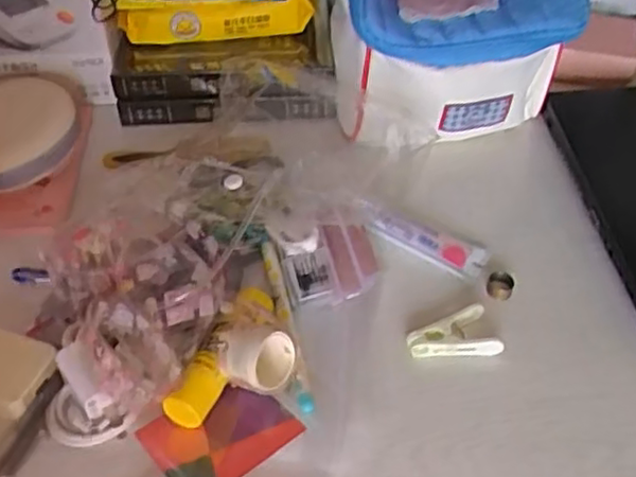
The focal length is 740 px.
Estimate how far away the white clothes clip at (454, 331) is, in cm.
47.0
